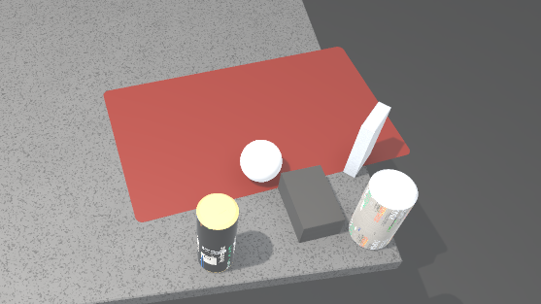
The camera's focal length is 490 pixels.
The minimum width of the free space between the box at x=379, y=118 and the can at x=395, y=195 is 68 millimeters.
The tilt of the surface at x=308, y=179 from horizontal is 0 degrees.
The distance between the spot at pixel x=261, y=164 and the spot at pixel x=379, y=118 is 188 millimeters.
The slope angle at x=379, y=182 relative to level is 1 degree.
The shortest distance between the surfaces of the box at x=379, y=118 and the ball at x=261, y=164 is 107 millimeters.
